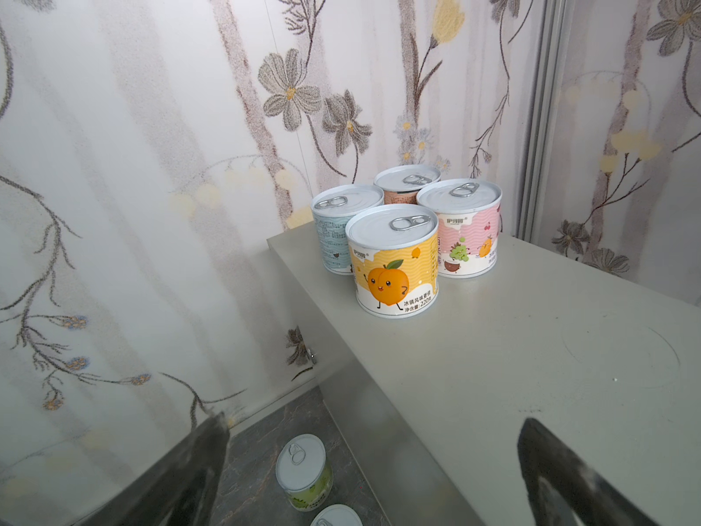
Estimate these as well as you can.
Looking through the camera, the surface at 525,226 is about 84 centimeters away.
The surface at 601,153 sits 62 centimeters from the camera.
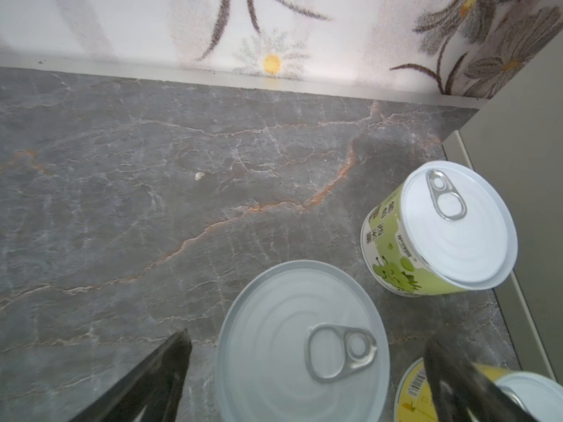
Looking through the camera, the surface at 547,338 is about 14 centimeters away.
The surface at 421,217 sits 13 centimeters from the camera.
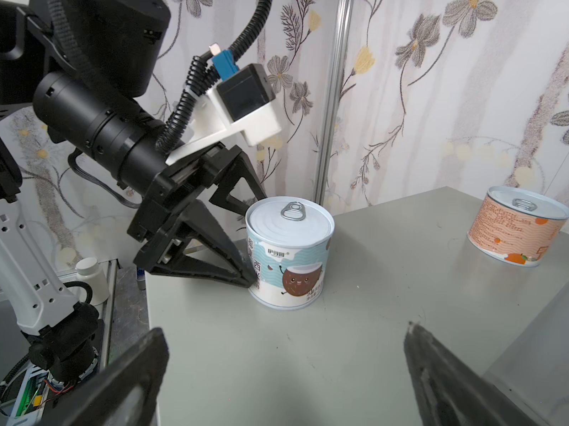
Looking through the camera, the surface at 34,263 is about 35 centimeters away.
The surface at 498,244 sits 28 centimeters from the camera.
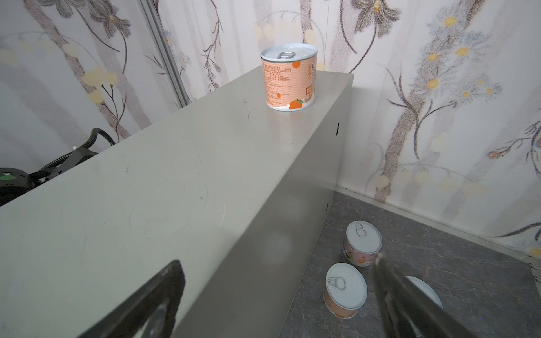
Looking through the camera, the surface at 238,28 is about 54 centimeters away.
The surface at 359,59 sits 43 centimeters from the camera.
